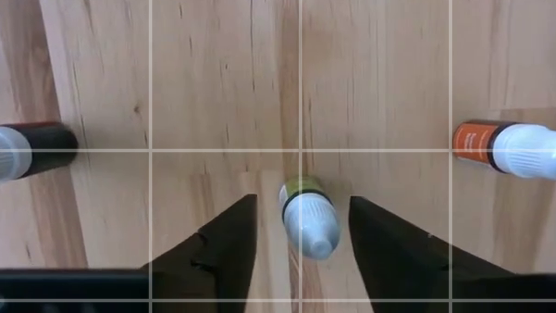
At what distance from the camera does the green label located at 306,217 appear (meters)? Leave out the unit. 0.092
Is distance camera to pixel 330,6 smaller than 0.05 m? no
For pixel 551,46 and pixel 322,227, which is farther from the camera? pixel 551,46
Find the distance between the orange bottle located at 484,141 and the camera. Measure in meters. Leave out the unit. 0.107
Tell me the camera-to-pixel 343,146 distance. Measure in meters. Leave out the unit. 0.127
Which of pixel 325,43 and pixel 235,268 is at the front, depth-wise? pixel 235,268
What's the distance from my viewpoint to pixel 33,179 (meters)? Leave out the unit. 0.124
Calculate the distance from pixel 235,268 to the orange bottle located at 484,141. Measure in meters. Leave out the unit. 0.097
